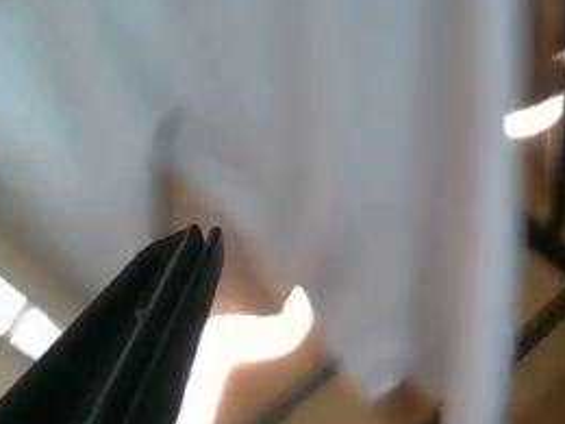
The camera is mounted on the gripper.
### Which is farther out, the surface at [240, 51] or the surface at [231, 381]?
The surface at [231, 381]

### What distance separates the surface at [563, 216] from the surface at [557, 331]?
166 millimetres

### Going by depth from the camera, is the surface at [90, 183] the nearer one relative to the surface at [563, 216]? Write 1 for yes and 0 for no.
1

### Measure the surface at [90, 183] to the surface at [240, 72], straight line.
173 millimetres

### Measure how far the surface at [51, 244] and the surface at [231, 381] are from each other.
363 millimetres

